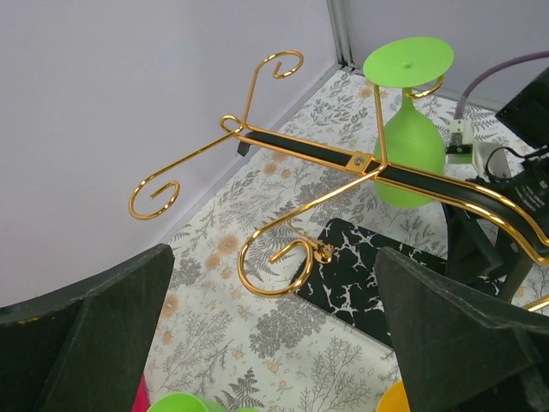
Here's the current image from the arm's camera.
Looking at this photo, what's the depth of pixel (441, 123)?
A: 1116 mm
B: 602 mm
Answer:
B
what depth is pixel (525, 32) at
A: 316 mm
B: 526 mm
Answer:
B
I'd like the distance from the camera to pixel (271, 16).
A: 2366 mm
B: 638 mm
C: 1229 mm
Answer:
B
When you look at this picture and think about how far things are from the camera, which would you say is nearer, pixel (467, 207) or pixel (475, 23)?
A: pixel (467, 207)
B: pixel (475, 23)
Answer:
A
Tell me the distance from the viewpoint to pixel (161, 371).
A: 289 mm
B: 516 mm
Answer:
B
